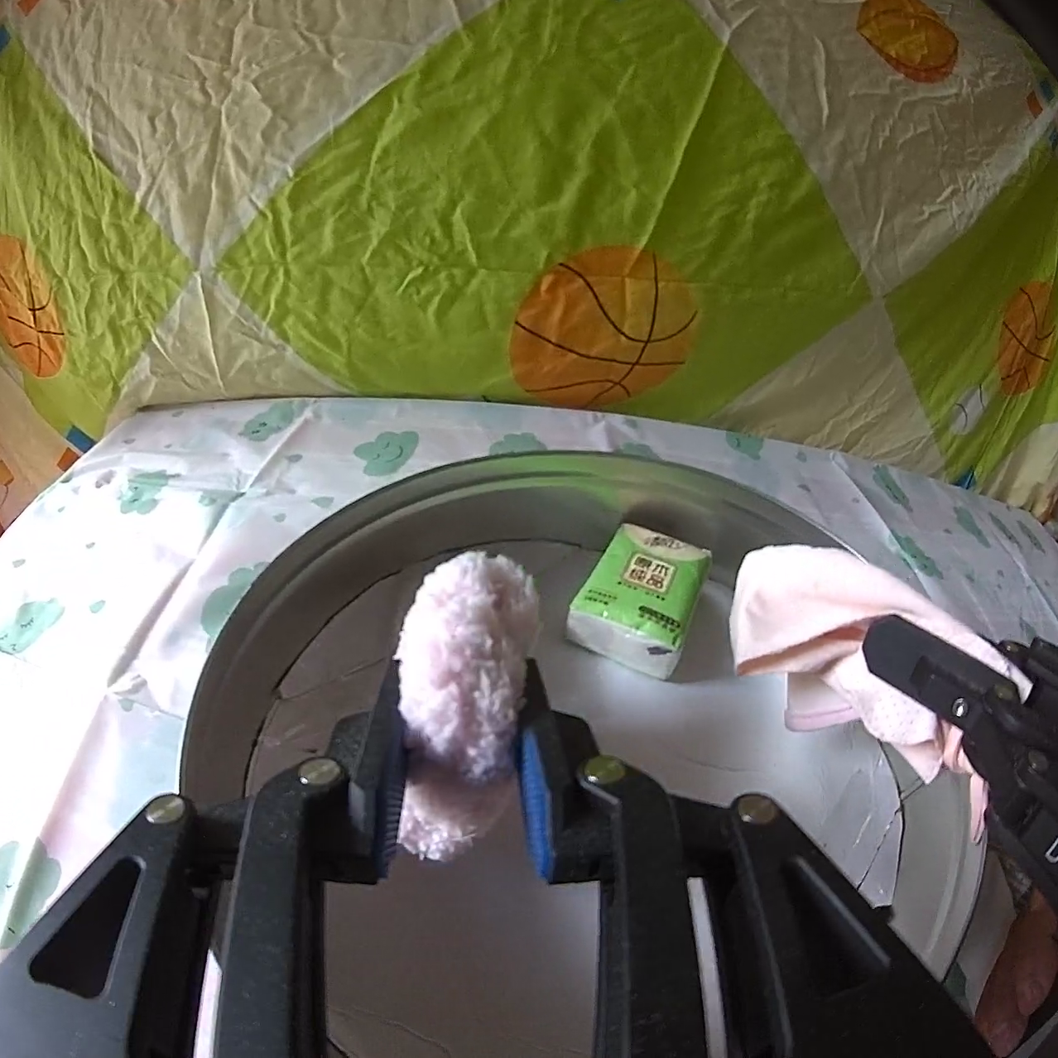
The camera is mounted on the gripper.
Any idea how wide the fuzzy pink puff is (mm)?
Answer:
23
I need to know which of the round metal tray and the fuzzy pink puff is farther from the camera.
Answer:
round metal tray
